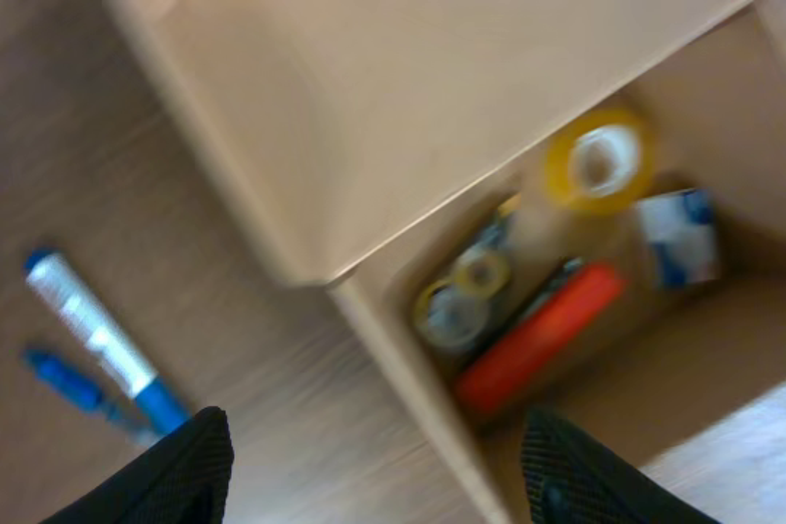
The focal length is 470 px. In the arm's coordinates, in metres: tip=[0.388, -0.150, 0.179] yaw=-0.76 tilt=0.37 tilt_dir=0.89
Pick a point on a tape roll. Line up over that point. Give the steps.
Tape roll: pixel (600, 152)
Spot straight below the gripper: (386, 331)
Error right in the image ≈ 0.113 m
Error up in the image ≈ 0.081 m
Image right, in the arm's axes = (cos(yaw), sin(yaw)) = (cos(-0.76), sin(-0.76)) = (0.725, -0.689)
Image up, in the arm's axes = (-sin(yaw), cos(yaw)) = (0.689, 0.725)
Move = error right * image right + error up * image up = 0.113 * (0.725, -0.689) + 0.081 * (0.689, 0.725) = (0.138, -0.019) m
Target = tip + move = (0.388, -0.150) + (0.138, -0.019) = (0.526, -0.169) m
Distance to move = sqrt(0.138^2 + (-0.019)^2) = 0.139 m
Already lined up (within 0.02 m)? 0.139 >= 0.02, so no
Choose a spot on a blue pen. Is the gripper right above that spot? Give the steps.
Blue pen: pixel (58, 376)
Spot straight below the gripper: (386, 331)
Error right in the image ≈ -0.199 m
Error up in the image ≈ -0.052 m
Image right, in the arm's axes = (cos(yaw), sin(yaw)) = (cos(-0.76), sin(-0.76)) = (0.725, -0.689)
Image up, in the arm's axes = (-sin(yaw), cos(yaw)) = (0.689, 0.725)
Move = error right * image right + error up * image up = -0.199 * (0.725, -0.689) + (-0.052) * (0.689, 0.725) = (-0.180, 0.099) m
Target = tip + move = (0.388, -0.150) + (-0.180, 0.099) = (0.208, -0.051) m
Distance to move = sqrt((-0.180)^2 + 0.099^2) = 0.205 m
Lined up (within 0.02 m)? 0.205 >= 0.02, so no
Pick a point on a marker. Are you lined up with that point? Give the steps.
Marker: pixel (53, 278)
Spot straight below the gripper: (386, 331)
Error right in the image ≈ -0.194 m
Error up in the image ≈ 0.008 m
Image right, in the arm's axes = (cos(yaw), sin(yaw)) = (cos(-0.76), sin(-0.76)) = (0.725, -0.689)
Image up, in the arm's axes = (-sin(yaw), cos(yaw)) = (0.689, 0.725)
Move = error right * image right + error up * image up = -0.194 * (0.725, -0.689) + 0.008 * (0.689, 0.725) = (-0.135, 0.139) m
Target = tip + move = (0.388, -0.150) + (-0.135, 0.139) = (0.253, -0.011) m
Distance to move = sqrt((-0.135)^2 + 0.139^2) = 0.194 m
Lined up (within 0.02 m)? 0.194 >= 0.02, so no
